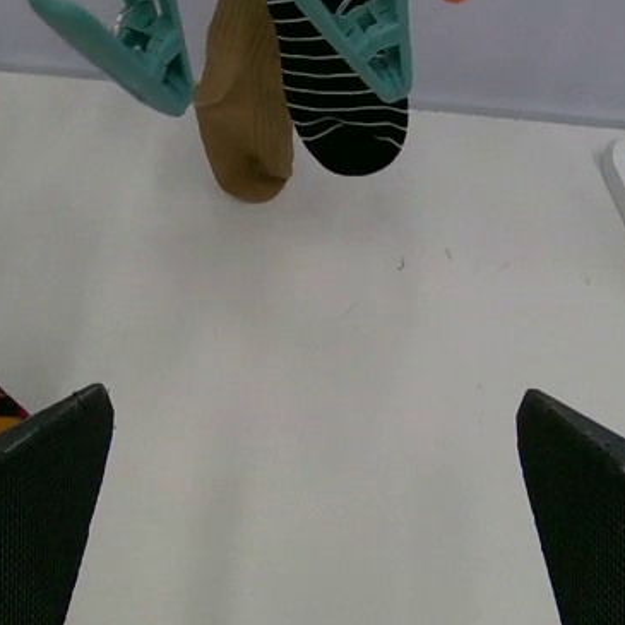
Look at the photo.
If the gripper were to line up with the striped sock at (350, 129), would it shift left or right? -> Right.
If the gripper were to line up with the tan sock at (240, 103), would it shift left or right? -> Left.
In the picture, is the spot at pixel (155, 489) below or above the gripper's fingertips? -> Below.
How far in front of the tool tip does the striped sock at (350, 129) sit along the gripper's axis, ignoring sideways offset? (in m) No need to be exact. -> 0.23 metres.
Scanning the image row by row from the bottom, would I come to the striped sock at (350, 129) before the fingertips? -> No.
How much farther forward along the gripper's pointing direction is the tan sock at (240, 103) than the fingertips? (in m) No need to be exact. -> 0.32 metres.
